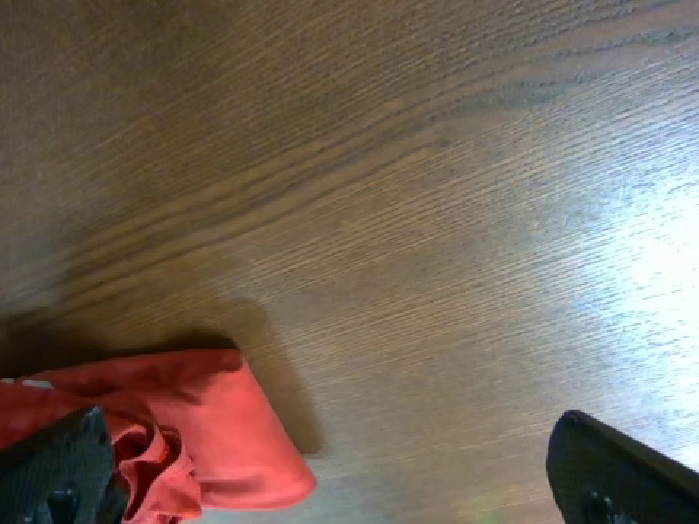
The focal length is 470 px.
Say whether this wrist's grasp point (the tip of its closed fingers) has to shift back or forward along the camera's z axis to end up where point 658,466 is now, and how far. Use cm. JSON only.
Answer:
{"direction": "back", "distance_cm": 2.4}

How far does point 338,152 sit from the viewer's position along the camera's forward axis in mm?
217

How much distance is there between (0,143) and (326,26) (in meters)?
0.175

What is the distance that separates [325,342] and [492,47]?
167mm

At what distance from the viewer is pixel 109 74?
0.209 m

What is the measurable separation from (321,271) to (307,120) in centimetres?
7.7

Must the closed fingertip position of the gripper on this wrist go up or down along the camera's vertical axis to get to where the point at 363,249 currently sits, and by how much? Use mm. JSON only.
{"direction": "up", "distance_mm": 41}

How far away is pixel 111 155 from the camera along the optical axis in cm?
22.7

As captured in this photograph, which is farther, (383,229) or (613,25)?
(383,229)

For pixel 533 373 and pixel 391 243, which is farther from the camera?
pixel 533 373

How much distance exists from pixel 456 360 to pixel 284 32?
0.610 feet

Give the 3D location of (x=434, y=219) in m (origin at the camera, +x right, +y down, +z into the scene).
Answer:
(0.040, -0.020, 0.227)

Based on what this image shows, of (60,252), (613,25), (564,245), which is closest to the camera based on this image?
(613,25)

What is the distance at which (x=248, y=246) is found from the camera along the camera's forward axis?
243mm

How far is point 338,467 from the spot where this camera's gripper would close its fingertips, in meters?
0.240

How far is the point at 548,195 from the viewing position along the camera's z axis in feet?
0.714

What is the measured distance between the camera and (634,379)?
0.850 feet

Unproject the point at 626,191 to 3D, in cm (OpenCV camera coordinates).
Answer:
(12.3, -3.1, 21.4)

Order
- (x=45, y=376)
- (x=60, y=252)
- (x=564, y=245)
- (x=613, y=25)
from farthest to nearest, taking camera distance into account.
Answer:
(x=45, y=376), (x=60, y=252), (x=564, y=245), (x=613, y=25)

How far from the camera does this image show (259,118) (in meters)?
0.213

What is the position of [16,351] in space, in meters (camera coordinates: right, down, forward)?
(-0.214, 0.058, 0.292)

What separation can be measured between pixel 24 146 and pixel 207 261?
0.107 meters

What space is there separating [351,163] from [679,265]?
0.530ft

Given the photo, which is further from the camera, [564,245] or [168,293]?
[168,293]

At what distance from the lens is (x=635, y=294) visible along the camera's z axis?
0.775 ft

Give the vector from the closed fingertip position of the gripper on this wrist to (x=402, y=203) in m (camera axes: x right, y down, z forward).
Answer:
(0.029, -0.062, 0.130)

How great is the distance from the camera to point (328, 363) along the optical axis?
0.893ft
